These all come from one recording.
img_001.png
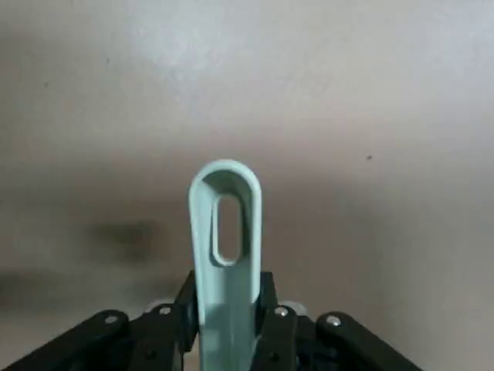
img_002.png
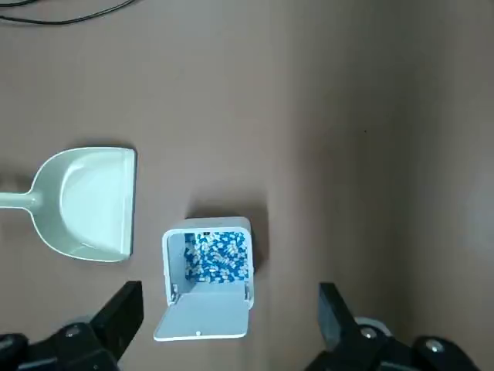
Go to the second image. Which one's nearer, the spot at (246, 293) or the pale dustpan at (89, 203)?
When the spot at (246, 293) and the pale dustpan at (89, 203) are compared by distance to the camera, the closer is the spot at (246, 293).

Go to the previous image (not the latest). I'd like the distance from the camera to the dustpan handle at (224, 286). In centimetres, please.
Seen from the camera, the dustpan handle at (224, 286) lies at a depth of 14.1 cm.

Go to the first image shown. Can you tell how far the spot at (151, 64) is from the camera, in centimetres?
The camera sees the spot at (151, 64) at a depth of 24.1 cm.

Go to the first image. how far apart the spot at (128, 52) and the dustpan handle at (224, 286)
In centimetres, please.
The Euclidean distance from the spot at (128, 52) to the dustpan handle at (224, 286) measures 20.4 cm.

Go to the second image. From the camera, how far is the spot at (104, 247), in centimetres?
Measured from the camera, the spot at (104, 247) is 62.7 cm away.

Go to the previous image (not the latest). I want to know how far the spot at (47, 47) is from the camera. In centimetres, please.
Looking through the camera, the spot at (47, 47) is about 24.4 cm away.

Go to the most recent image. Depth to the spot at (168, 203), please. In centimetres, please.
Seen from the camera, the spot at (168, 203) lies at a depth of 61.5 cm.

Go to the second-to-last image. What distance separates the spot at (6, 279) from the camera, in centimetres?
The distance from the camera to the spot at (6, 279) is 27.0 cm.

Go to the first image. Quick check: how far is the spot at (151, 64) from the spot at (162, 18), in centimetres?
The distance of the spot at (151, 64) from the spot at (162, 18) is about 3.6 cm.

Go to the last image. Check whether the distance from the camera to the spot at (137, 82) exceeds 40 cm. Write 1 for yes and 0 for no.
1

